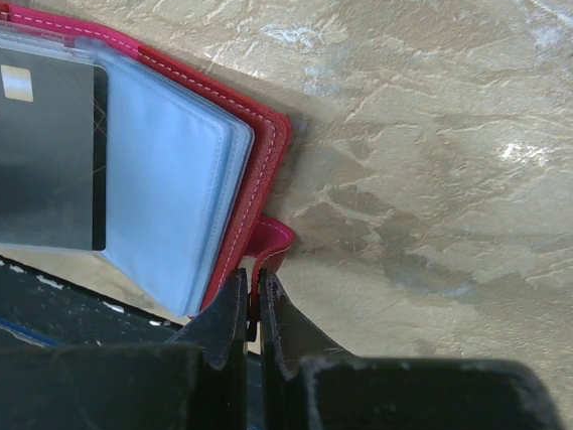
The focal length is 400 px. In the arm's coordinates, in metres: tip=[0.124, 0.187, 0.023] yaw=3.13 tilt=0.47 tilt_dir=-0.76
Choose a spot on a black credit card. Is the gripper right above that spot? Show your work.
Black credit card: at (21, 114)
Where the gripper would land: (264, 264)
Offset right in the picture ≈ -0.077 m
Offset up in the picture ≈ 0.058 m
Picture right, in the arm's axes = (cos(yaw), sin(yaw)) = (cos(3.13), sin(3.13)) = (-1.000, 0.012)
Picture up, in the arm's axes = (-sin(yaw), cos(yaw)) = (-0.012, -1.000)
Move = offset right × picture right + offset up × picture up = -0.077 × (-1.000, 0.012) + 0.058 × (-0.012, -1.000) = (0.076, -0.059) m
Target = tip + move = (0.124, 0.187) + (0.076, -0.059) = (0.200, 0.128) m
Length of the move = √(0.076² + (-0.059)²) = 0.096 m
Lined up (within 0.02 m)? 0.096 ≥ 0.02, so no
